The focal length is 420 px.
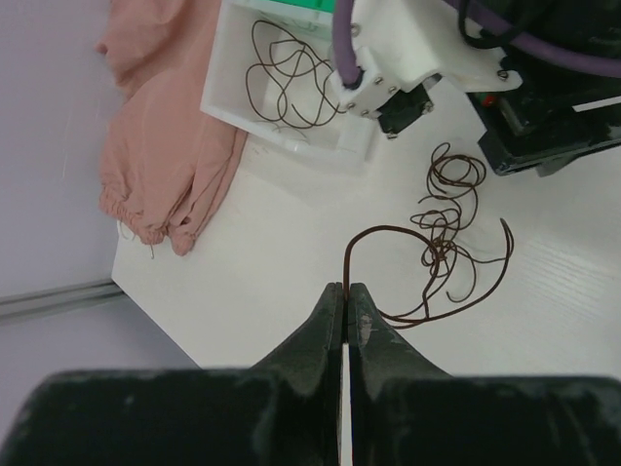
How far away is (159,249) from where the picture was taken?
66.3 centimetres

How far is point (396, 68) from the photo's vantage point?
16.4cm

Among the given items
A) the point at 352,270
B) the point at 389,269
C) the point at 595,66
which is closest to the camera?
the point at 595,66

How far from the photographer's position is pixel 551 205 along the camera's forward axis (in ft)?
1.065

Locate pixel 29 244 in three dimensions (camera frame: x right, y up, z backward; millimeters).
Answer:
(-409, -17, -658)

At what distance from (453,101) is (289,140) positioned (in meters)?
0.153

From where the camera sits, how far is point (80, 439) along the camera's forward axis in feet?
0.105

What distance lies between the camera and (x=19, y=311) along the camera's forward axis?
67.1cm

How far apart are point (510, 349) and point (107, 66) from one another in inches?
24.74

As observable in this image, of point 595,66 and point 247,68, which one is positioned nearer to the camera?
point 595,66

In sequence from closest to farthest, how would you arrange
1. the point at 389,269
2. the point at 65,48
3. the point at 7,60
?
1. the point at 389,269
2. the point at 7,60
3. the point at 65,48

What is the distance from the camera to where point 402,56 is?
0.163 meters

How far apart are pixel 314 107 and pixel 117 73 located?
0.318 m

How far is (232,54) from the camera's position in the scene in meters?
0.447

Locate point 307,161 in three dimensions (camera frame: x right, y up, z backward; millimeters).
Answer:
(-2, 80, -474)

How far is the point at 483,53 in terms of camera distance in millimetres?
181

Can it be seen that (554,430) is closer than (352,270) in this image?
Yes

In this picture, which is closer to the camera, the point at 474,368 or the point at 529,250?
the point at 529,250

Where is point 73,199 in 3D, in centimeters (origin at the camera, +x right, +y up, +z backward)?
(-35.7, 5.1, -67.4)

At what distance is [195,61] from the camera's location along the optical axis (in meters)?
0.540

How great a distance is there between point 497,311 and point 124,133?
0.546 metres

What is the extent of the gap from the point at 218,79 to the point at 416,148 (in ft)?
0.717

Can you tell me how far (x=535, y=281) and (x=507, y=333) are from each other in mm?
54
